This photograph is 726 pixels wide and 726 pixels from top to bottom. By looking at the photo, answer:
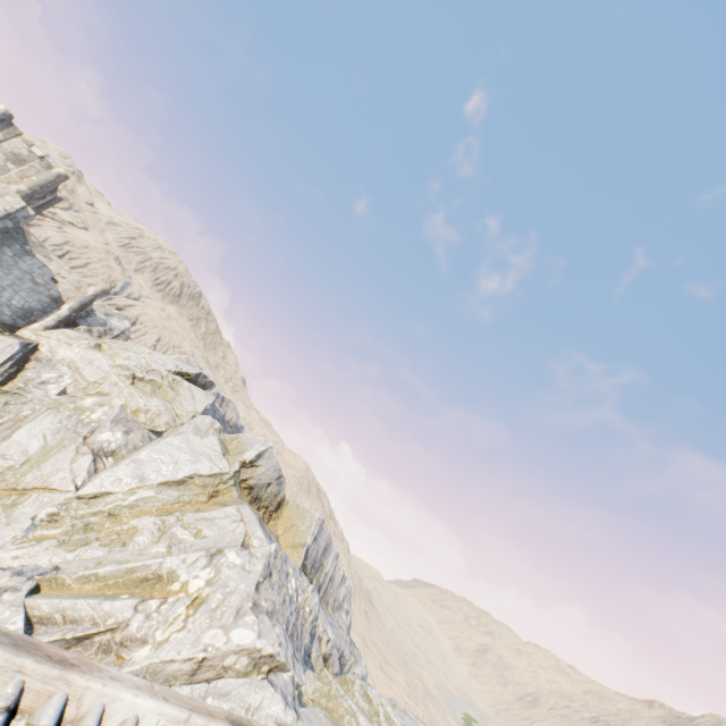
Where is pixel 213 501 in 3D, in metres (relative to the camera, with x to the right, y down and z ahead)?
(-8.73, 8.13, 21.23)

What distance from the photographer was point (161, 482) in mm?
19953

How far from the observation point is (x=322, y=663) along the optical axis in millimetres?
19188

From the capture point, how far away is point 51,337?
26547 millimetres

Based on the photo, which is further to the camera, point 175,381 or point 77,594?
point 175,381

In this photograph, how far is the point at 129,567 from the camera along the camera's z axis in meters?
13.0

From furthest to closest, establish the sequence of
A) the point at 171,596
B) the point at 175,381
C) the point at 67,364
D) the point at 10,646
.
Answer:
the point at 175,381, the point at 67,364, the point at 171,596, the point at 10,646

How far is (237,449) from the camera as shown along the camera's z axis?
80.8 feet

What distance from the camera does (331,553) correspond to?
27594 mm

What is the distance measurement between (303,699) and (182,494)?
37.5 ft

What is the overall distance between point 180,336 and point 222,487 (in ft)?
200

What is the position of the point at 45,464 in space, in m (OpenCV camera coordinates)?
(-16.64, 5.33, 19.05)

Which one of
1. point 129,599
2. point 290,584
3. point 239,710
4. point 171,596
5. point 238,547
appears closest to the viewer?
point 239,710

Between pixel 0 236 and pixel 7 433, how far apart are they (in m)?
15.0

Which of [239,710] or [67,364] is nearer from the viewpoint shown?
[239,710]

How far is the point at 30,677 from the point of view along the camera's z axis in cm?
150

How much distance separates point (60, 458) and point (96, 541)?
580 cm

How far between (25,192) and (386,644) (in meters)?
74.4

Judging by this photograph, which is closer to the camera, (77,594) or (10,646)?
(10,646)

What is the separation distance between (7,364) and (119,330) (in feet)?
28.0

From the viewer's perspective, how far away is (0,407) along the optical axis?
2255cm

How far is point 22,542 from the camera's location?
15.6 m

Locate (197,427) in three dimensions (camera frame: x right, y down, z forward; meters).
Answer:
(-11.43, 4.44, 25.14)
